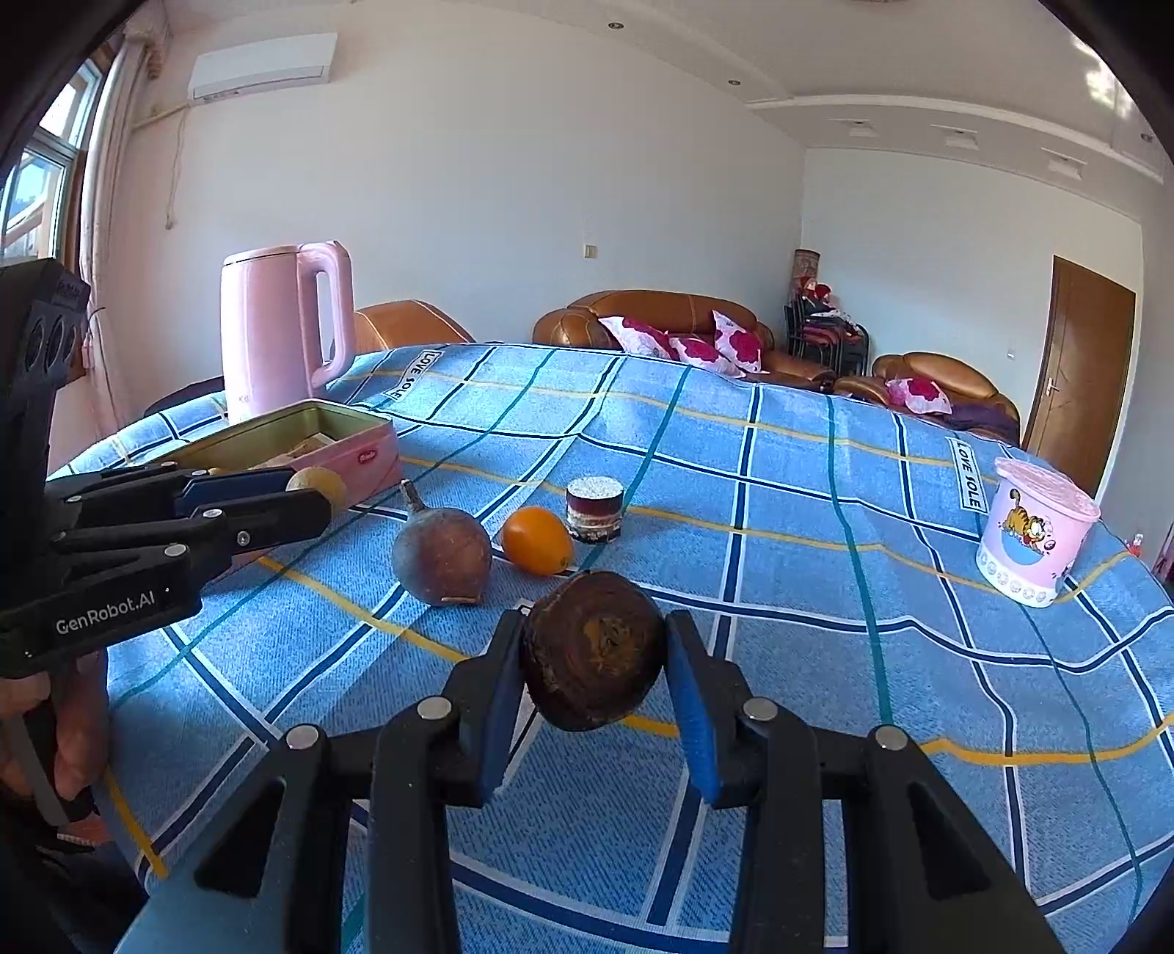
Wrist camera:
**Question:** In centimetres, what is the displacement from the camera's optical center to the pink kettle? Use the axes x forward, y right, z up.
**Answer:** (38.0, -35.4, 18.3)

